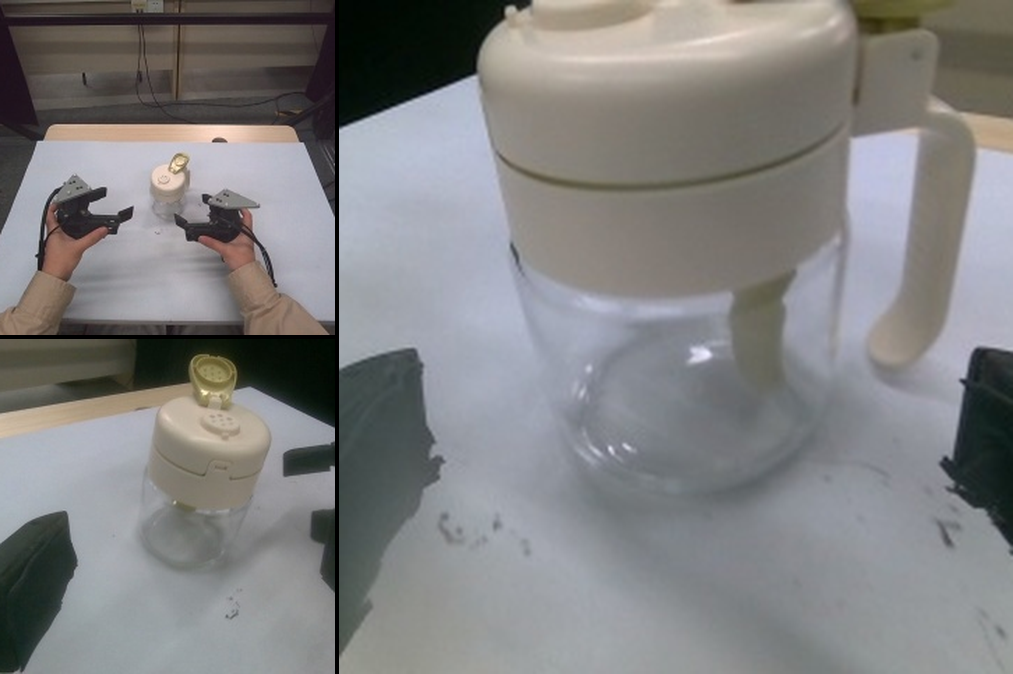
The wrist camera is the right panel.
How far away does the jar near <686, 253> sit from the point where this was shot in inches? Approx. 4.6 inches
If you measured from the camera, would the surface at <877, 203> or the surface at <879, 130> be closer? The surface at <879, 130>
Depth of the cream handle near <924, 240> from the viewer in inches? Approx. 6.7 inches
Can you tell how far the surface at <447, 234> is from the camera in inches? Approx. 11.6 inches
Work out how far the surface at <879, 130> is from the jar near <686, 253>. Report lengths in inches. Approx. 2.2 inches
